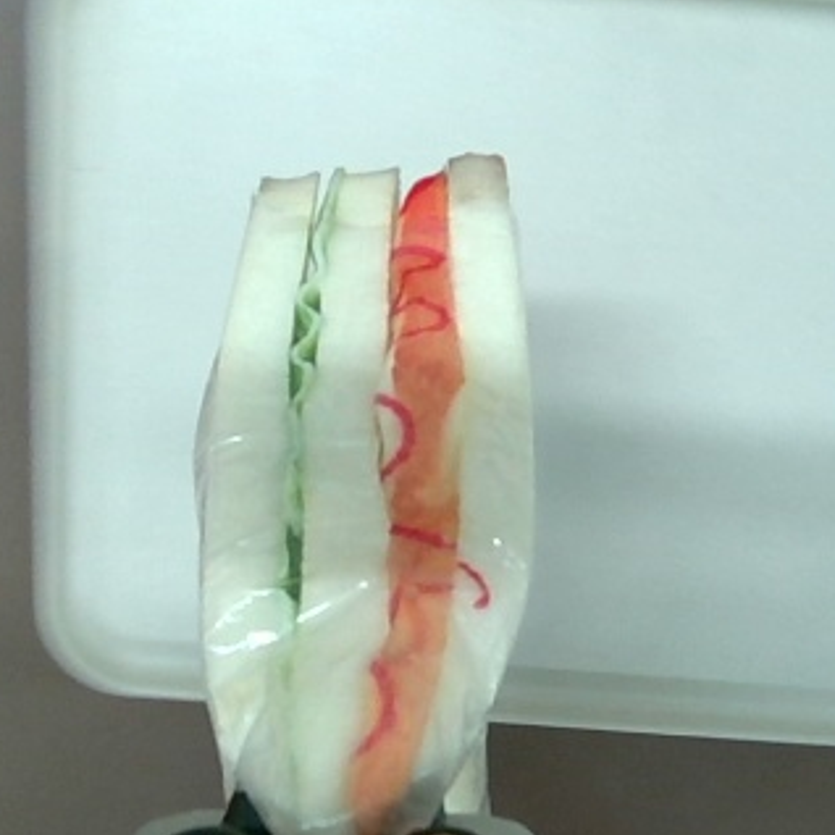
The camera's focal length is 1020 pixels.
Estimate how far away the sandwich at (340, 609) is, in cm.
13.6
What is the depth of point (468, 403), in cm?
14.7
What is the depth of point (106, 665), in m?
0.388
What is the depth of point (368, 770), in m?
0.124
